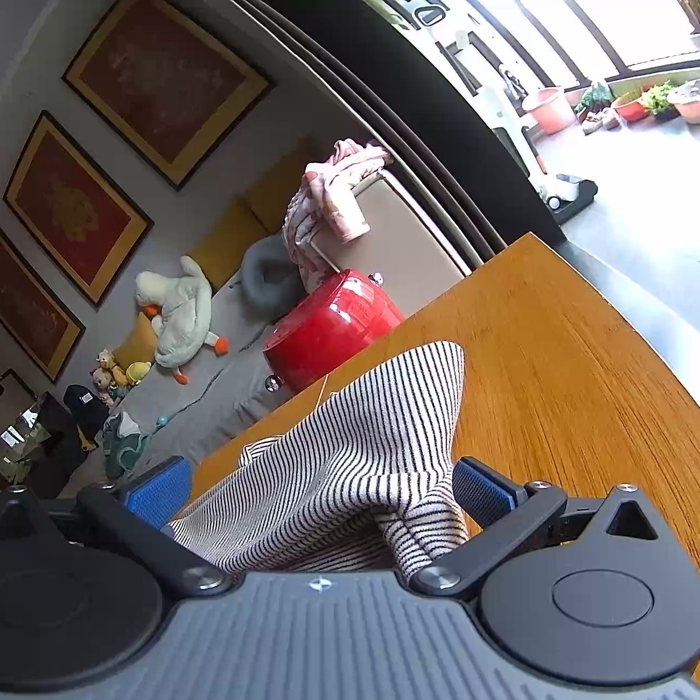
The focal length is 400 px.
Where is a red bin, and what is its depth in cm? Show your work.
Location: (347, 312)
Edge pixels: (270, 365), (381, 289)
Size in pixels = √((381 − 270)² + (365 − 289)²) = 135 px
Physical size ≈ 23.6 cm
Depth = focal length × physical size ÷ size in pixels = 400 × 23.6 ÷ 135 = 69.9 cm
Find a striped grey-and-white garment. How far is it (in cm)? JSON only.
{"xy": [391, 421], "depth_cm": 19.5}
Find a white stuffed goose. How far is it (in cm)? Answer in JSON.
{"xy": [182, 324], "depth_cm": 174.6}
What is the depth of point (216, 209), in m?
1.71
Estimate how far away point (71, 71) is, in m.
1.38
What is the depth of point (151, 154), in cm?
162.3
